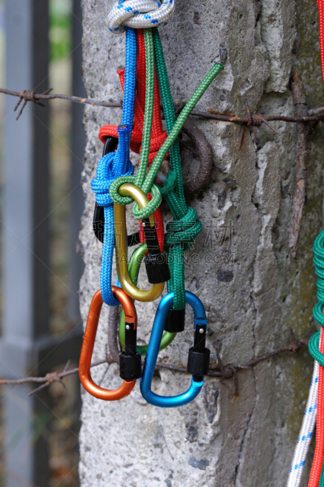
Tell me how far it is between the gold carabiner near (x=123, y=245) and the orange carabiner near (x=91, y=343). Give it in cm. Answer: ~7.8 cm
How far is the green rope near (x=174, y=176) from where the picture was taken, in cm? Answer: ~45.0 cm
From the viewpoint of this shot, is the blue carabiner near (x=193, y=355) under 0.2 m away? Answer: no
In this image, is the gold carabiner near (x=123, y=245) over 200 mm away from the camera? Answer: yes
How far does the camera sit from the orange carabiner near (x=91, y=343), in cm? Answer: ~46.6 cm
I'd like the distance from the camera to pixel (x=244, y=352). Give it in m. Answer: ~0.509 m
